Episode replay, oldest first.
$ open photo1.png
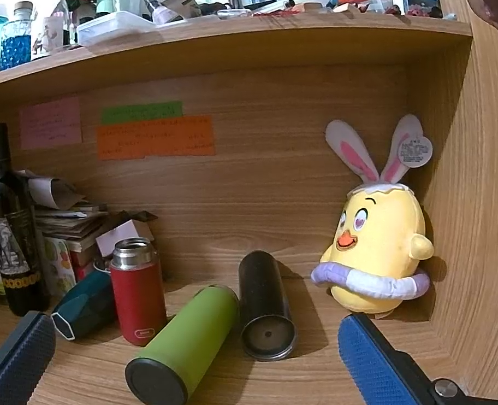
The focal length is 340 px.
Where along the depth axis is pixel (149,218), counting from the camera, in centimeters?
53.8 centimetres

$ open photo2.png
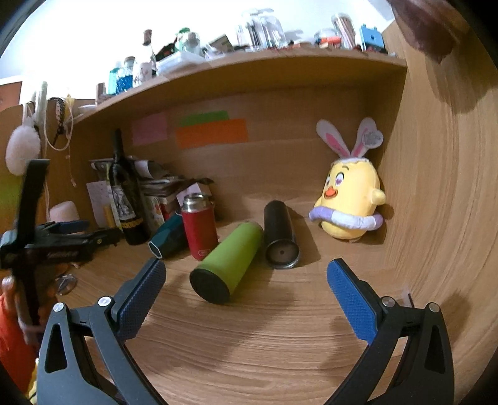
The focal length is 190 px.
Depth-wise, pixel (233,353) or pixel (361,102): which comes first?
pixel (233,353)

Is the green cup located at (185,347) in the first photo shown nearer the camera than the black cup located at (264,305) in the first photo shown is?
yes

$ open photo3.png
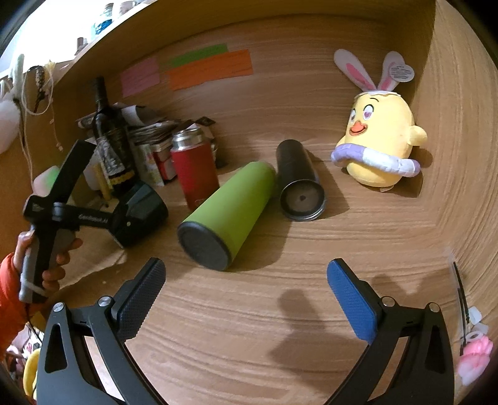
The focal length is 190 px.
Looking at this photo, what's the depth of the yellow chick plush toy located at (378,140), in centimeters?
22.1 centimetres

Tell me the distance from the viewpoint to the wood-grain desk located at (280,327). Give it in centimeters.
13.6 centimetres

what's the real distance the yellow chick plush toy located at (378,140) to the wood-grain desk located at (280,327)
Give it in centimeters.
27.3 centimetres

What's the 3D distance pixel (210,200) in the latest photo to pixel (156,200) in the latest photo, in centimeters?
9.5 centimetres

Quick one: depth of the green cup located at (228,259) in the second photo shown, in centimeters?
27.2 centimetres

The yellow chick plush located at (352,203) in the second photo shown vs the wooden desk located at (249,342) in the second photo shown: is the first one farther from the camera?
yes

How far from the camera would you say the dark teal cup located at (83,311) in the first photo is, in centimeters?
36.2 centimetres

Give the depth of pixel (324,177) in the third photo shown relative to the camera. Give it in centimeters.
34.8 centimetres

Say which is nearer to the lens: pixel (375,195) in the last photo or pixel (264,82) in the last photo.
pixel (375,195) in the last photo

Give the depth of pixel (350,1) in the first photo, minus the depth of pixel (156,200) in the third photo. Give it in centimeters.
5.1 centimetres

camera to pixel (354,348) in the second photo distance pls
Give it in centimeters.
15.1 centimetres

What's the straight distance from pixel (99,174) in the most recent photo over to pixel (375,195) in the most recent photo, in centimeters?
59.4 centimetres

